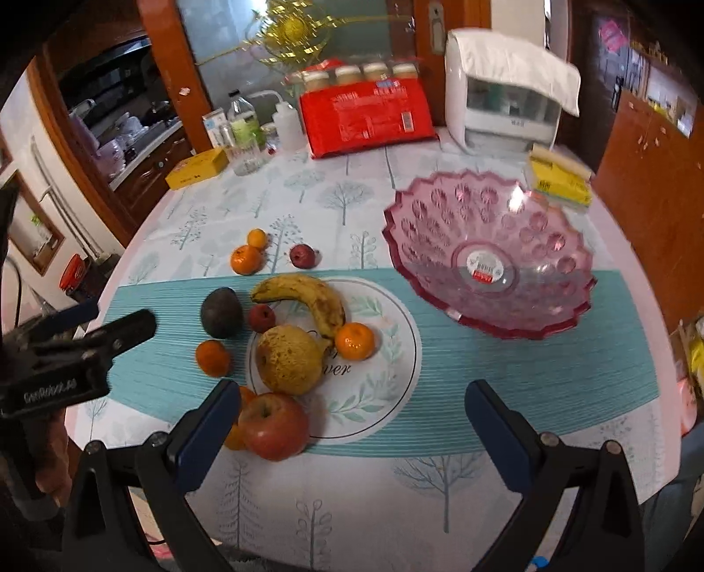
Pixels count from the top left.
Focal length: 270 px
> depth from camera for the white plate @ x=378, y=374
Approx. 27.7 cm
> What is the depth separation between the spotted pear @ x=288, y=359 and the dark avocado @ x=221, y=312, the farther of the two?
Approx. 5.2 cm
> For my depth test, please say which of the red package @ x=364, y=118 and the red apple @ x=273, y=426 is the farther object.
The red package
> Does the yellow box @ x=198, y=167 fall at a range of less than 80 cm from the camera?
Yes
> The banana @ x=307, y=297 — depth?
Approx. 30.7 cm
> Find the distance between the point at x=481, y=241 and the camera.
Approx. 35.4 cm
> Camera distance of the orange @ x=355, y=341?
Approx. 26.8 cm
